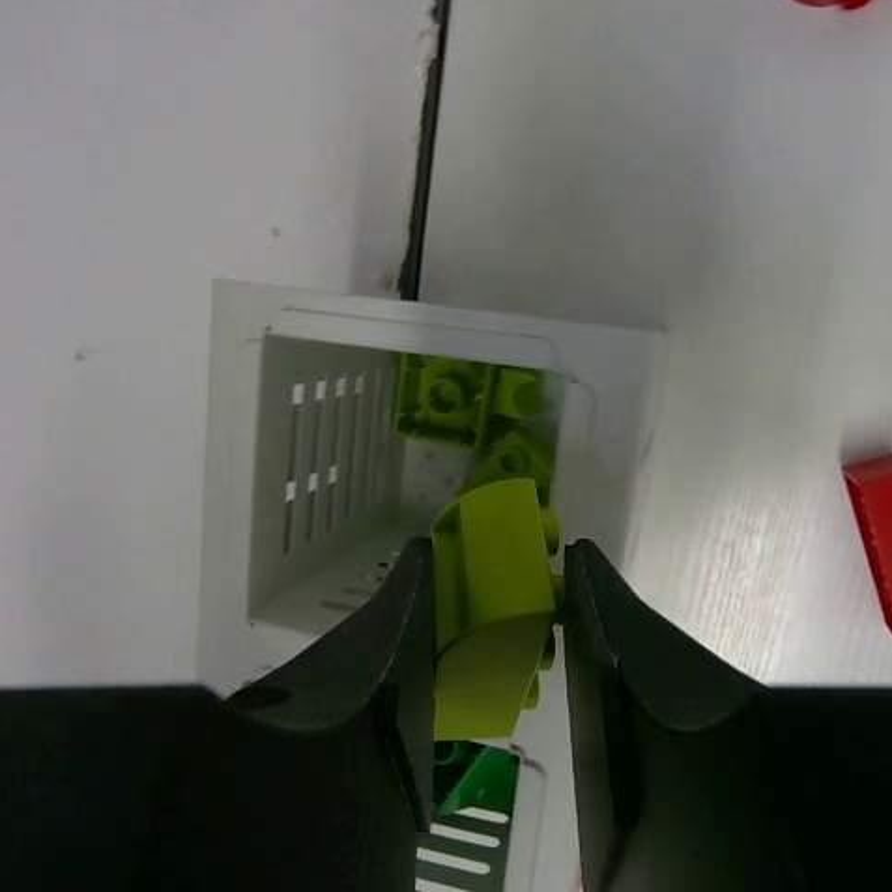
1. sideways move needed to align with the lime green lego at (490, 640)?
Left: 2 millimeters
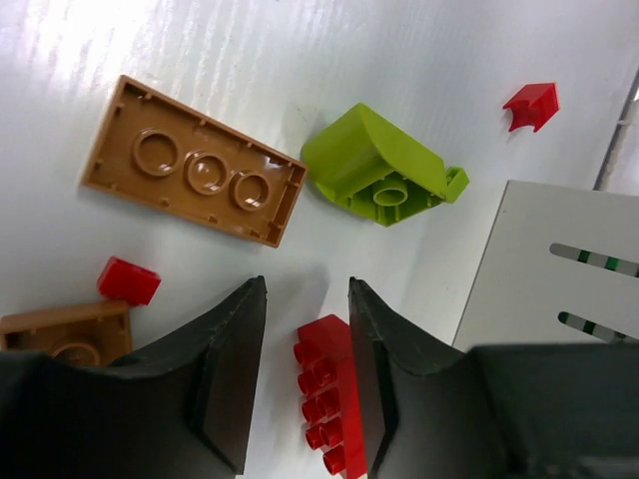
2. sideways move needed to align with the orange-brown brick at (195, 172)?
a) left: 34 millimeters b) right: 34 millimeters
a)
